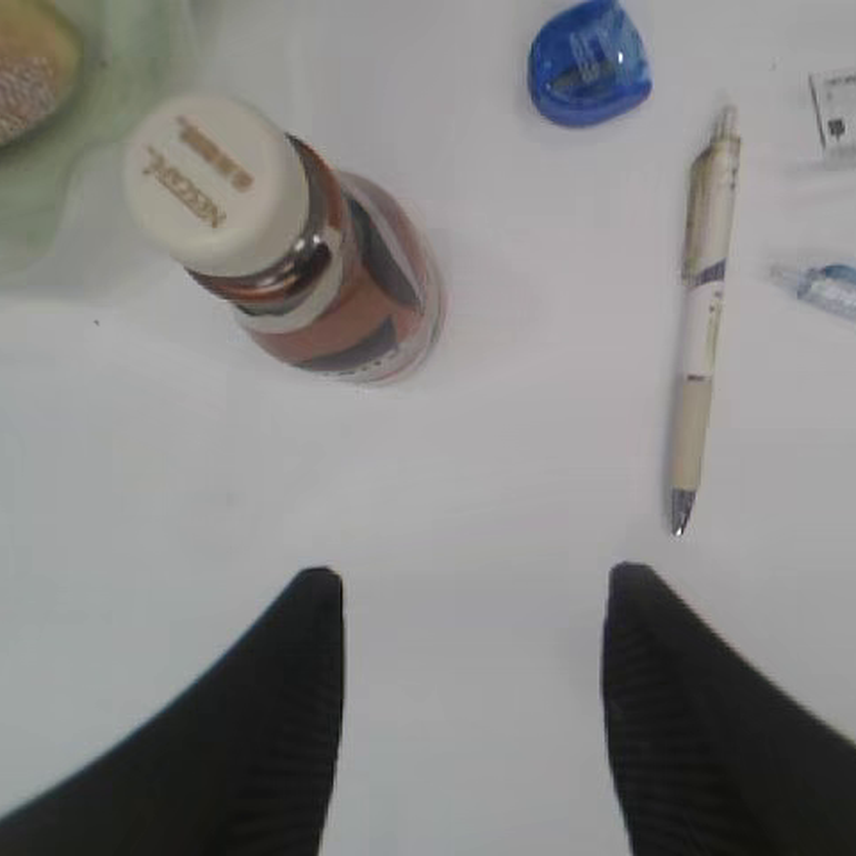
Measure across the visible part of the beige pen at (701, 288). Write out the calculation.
Real size ≈ 14.6 cm
Edge pixels: (674, 533), (721, 115)
Size in the image = sqrt((721 - 674)^2 + (533 - 115)^2) = 421 px
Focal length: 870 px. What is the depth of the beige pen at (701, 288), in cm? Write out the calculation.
Depth = focal length * real size / size in the image = 870 * 14.6 / 421 = 30.2 cm
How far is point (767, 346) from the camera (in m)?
0.307
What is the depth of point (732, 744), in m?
0.076
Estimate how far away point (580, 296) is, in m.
0.312
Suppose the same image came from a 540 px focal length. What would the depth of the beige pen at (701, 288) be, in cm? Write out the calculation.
Depth = focal length * real size / size in the image = 540 * 14.6 / 421 = 18.7 cm
